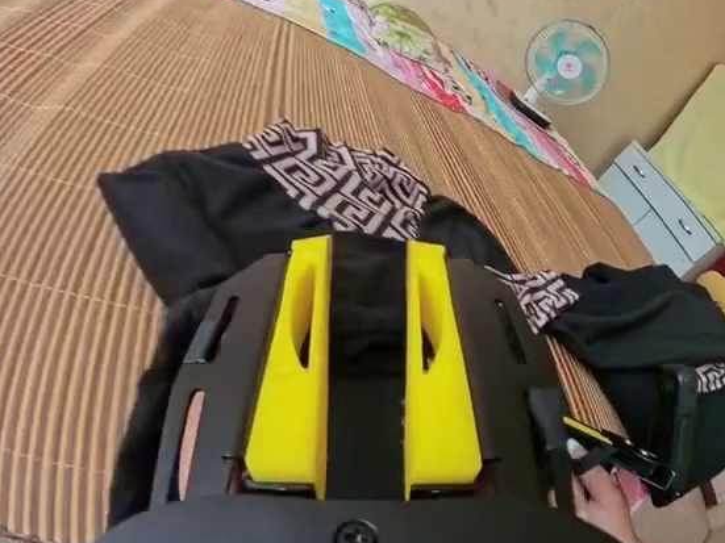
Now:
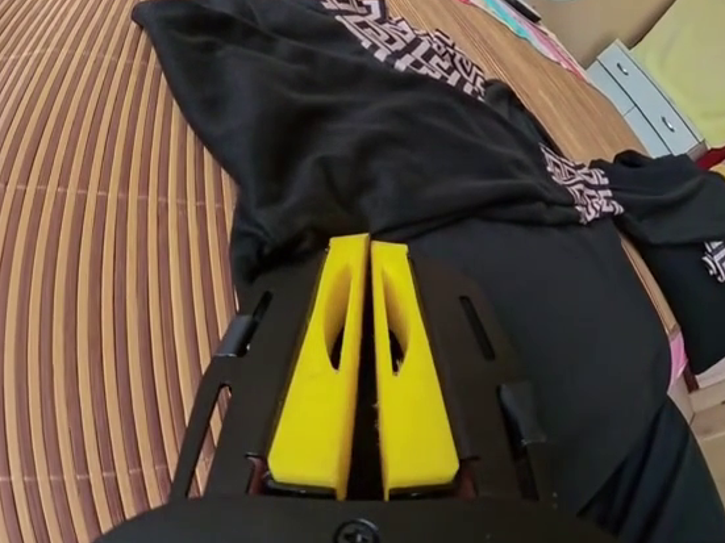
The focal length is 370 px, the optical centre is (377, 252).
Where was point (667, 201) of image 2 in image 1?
[622, 323]
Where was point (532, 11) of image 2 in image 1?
[542, 116]
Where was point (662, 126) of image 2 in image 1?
[679, 229]
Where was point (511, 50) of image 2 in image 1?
[494, 161]
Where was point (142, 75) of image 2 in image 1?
[66, 205]
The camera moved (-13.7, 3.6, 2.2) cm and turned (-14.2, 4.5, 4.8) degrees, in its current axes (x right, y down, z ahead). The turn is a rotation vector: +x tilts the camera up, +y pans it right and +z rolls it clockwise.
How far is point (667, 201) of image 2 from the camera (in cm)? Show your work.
Match in image 1: (622, 323)
Lens distortion: too large to triangulate
Estimated depth ≈ 48.4 cm
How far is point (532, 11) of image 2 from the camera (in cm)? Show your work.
Match in image 1: (542, 116)
Lens distortion: too large to triangulate
Estimated depth ≈ 150.6 cm
